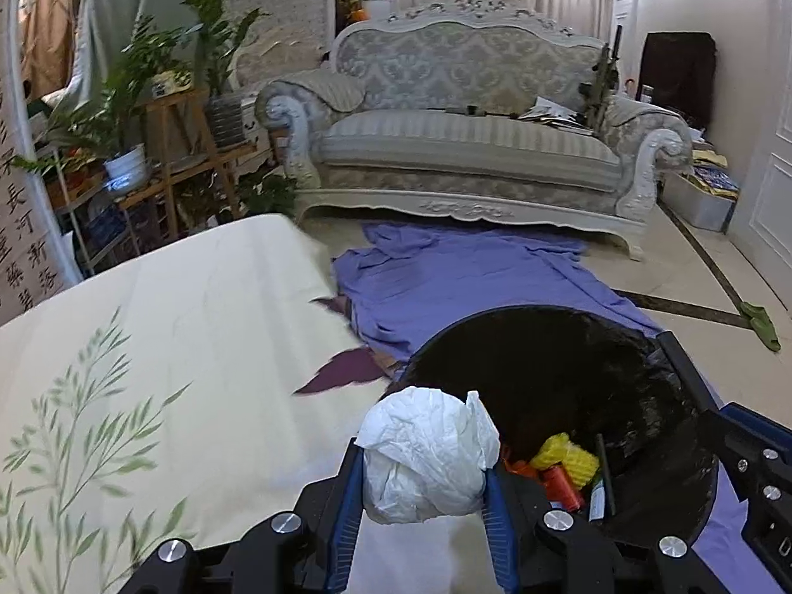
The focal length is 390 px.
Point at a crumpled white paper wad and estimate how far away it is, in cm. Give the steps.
Pixel: (428, 456)
Edge pixels: (363, 463), (499, 442)
Size in the image = sqrt((499 - 363)**2 + (463 - 442)**2) = 138 px
Real size ~ 3.8 cm
Depth = focal length * real size / size in the image = 390 * 3.8 / 138 = 10.7 cm
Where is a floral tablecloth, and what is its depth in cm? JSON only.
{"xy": [116, 369], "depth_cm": 21.0}
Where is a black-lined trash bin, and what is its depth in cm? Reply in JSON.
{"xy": [567, 369], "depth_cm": 37.8}
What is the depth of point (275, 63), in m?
2.47
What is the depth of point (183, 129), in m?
1.08
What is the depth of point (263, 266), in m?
0.29
